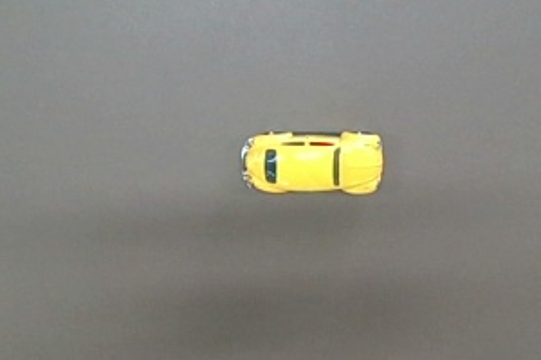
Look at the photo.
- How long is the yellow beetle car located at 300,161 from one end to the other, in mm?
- 108 mm end to end.
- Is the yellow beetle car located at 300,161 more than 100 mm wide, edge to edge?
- no
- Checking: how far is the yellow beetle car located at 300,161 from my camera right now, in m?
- Approximately 0.528 m.
